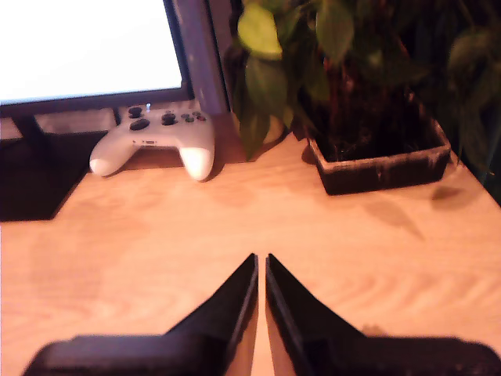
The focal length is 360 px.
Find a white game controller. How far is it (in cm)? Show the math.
Position in the image: (156, 140)
Opposite edges: (104, 136), (215, 141)
Size in the image = √((215 − 104)² + (141 − 136)²) = 111 px
Actual size ≈ 14.2 cm
Distance from the camera = focal length × actual size ÷ size in the image = 360 × 14.2 ÷ 111 = 46.1 cm
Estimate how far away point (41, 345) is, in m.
0.276
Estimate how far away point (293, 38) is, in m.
0.322
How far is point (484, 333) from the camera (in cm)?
23.4
